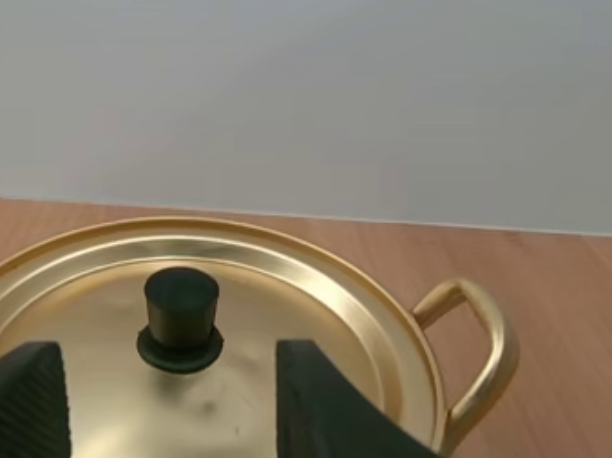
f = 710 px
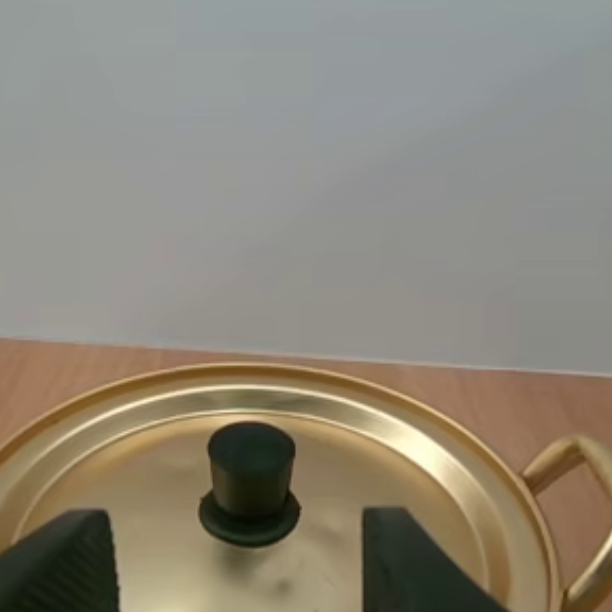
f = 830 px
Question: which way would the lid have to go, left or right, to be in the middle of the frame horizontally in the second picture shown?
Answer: right

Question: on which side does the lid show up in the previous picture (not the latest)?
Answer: left

